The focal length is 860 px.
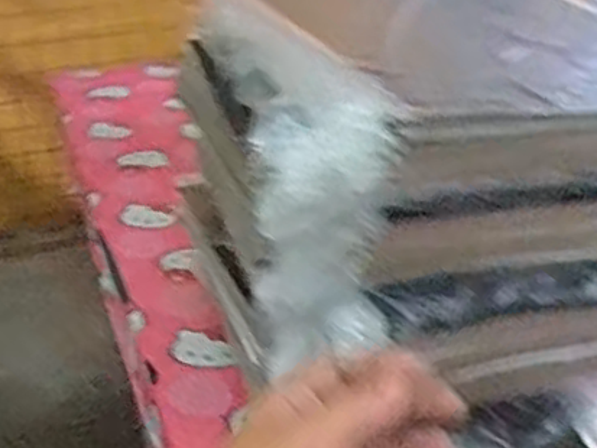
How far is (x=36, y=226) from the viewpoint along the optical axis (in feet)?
6.23

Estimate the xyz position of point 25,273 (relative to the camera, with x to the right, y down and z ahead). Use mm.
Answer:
(-593, 110, 1825)

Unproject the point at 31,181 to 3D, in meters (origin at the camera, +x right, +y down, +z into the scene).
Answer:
(-0.575, -0.087, 1.830)

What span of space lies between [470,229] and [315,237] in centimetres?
11.2

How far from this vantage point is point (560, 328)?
0.68 metres

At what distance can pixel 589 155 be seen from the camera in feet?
2.06

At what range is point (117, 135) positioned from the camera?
1.50 meters

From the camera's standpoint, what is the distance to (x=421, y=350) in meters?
0.64

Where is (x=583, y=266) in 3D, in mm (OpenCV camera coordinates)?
(215, 35, 675)

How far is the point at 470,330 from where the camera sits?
0.65m

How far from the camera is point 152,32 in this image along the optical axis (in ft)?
5.85

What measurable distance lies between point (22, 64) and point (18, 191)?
289 mm

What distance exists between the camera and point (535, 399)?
2.452ft

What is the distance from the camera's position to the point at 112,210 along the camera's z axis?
3.980 feet

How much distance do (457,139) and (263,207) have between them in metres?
0.13
